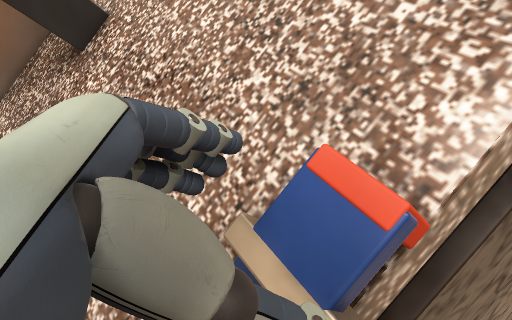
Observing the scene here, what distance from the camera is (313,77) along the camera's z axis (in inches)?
10.57

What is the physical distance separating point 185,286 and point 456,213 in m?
0.174

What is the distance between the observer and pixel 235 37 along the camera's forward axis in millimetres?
336

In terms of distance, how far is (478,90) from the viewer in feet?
0.660

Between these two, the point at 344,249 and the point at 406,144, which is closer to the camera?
the point at 344,249

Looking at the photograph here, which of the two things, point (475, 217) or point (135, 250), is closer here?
point (135, 250)

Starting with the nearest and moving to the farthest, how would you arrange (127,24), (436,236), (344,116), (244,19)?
(436,236), (344,116), (244,19), (127,24)

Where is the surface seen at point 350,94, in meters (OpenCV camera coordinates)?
(0.059, -0.041, 0.246)

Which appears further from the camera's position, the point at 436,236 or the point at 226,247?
the point at 226,247

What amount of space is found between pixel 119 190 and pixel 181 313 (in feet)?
0.094

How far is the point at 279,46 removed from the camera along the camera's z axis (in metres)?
0.300

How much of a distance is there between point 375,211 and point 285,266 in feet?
0.154

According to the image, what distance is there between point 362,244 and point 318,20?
186mm

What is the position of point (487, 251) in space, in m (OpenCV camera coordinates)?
(0.155, 0.061, 0.264)

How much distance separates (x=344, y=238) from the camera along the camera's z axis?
16.4 cm

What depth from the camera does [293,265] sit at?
173mm

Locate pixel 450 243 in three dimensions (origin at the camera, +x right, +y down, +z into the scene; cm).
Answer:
(12.6, 5.4, 25.5)

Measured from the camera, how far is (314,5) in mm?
295

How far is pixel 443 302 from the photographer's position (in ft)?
0.881

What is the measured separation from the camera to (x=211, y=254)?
8.6 cm

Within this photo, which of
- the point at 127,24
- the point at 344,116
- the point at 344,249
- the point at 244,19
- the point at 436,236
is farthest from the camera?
the point at 127,24

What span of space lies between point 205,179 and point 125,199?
0.701 feet

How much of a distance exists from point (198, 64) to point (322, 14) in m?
0.121
